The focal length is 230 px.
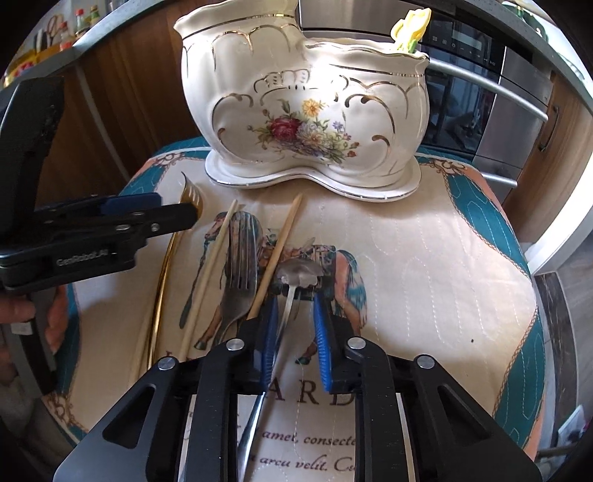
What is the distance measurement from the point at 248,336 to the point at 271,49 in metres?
0.145

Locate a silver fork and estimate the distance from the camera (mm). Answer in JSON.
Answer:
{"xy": [241, 267], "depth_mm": 146}

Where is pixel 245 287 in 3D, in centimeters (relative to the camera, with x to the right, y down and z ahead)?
(-3.2, 2.6, 13.8)

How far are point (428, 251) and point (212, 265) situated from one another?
15.2cm

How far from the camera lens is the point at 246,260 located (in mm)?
149

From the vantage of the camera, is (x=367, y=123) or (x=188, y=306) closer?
(x=367, y=123)

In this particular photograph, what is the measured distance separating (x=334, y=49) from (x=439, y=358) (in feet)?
0.577

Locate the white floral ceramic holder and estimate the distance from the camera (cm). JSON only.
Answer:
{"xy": [304, 111], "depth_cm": 11.7}

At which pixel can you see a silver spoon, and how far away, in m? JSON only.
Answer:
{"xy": [296, 274], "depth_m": 0.136}

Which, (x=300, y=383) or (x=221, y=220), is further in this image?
(x=221, y=220)

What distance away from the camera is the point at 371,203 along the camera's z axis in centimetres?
17.2

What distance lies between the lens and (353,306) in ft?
0.412

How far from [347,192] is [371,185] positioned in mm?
18

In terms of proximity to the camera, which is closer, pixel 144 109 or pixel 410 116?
pixel 410 116

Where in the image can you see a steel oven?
(519,111)

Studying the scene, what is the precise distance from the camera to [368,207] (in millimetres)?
169

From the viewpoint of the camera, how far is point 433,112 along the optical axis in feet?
3.477

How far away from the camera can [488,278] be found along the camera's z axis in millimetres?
123

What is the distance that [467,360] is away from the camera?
0.094 metres

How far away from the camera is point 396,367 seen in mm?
69

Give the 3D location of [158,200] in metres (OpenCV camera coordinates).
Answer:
(-0.127, -0.041, 0.179)

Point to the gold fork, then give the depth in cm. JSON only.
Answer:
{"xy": [191, 195], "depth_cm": 17.1}
